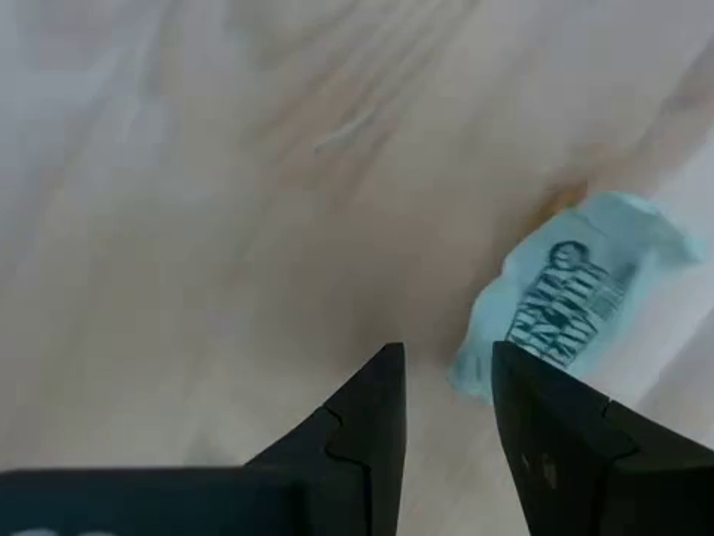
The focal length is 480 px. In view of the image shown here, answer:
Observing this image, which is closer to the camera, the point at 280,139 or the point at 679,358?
the point at 280,139

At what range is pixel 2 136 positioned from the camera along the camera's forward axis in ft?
0.280

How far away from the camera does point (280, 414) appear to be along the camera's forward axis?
0.107 metres

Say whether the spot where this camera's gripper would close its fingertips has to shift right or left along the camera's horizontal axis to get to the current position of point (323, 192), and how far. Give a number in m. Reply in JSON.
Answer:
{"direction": "left", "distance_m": 0.026}

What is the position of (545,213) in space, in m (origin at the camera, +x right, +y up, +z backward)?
(0.040, 0.012, -0.100)

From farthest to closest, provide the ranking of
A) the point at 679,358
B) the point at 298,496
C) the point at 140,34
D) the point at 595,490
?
the point at 679,358
the point at 140,34
the point at 595,490
the point at 298,496

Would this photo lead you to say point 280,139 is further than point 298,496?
Yes

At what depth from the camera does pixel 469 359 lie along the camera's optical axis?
0.105 m

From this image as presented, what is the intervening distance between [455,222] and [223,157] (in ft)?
0.152

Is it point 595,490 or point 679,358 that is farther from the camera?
point 679,358

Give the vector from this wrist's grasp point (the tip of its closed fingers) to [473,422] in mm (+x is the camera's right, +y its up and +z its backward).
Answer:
(8, -17, -6)

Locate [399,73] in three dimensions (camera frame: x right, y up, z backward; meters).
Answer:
(0.008, 0.036, -0.089)

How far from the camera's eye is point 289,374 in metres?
0.104

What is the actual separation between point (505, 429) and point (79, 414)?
3.36 inches

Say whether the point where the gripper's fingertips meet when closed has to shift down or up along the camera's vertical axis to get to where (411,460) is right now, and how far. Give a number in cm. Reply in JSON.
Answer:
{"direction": "down", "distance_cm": 2.6}

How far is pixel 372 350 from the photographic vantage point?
0.105 metres

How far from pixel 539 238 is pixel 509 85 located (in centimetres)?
3.2

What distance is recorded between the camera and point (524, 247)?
0.328 ft

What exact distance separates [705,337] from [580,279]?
0.046m

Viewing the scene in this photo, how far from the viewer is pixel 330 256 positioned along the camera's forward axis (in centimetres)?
9.8

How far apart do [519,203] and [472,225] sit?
0.011m

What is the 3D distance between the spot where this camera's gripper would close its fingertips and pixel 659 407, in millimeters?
63

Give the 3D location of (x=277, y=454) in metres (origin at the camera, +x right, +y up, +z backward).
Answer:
(-0.010, -0.023, -0.061)

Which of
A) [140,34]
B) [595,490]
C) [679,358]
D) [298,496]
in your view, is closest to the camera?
[298,496]

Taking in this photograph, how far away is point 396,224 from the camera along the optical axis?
0.097m

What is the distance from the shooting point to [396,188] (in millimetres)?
95
